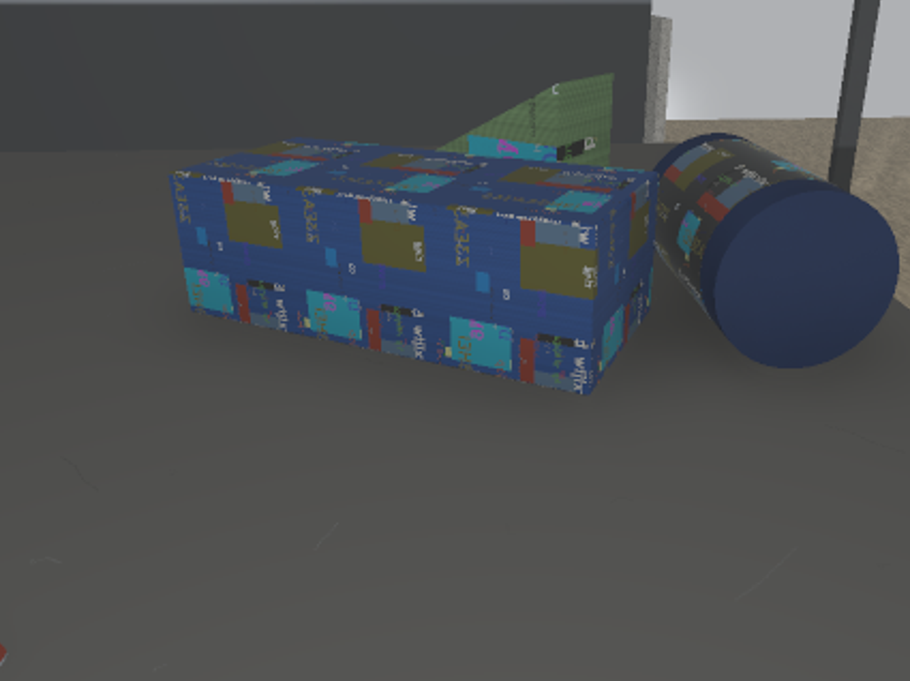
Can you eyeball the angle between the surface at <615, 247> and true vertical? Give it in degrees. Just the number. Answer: 0
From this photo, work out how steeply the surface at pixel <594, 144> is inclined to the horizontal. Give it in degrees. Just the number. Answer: 90
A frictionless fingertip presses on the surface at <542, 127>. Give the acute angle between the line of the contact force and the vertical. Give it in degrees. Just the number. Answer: 90
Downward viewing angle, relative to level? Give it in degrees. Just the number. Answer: 26
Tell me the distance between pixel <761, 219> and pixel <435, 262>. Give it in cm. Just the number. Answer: 10
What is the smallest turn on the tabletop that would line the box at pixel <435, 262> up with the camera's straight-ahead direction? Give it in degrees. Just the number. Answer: 61
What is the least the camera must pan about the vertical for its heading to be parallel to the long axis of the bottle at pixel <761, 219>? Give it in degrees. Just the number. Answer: 1
